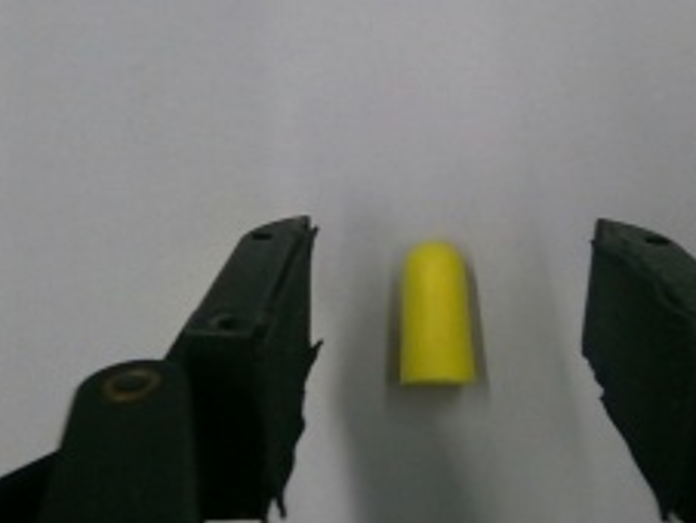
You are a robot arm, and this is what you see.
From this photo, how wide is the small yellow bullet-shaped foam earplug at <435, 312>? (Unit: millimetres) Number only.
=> 11
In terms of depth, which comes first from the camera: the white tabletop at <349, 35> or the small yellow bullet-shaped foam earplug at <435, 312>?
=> small yellow bullet-shaped foam earplug
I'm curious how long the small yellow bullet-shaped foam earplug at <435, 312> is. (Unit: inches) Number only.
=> 1.0
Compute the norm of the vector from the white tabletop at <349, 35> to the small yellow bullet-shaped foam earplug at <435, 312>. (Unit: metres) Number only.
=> 0.059
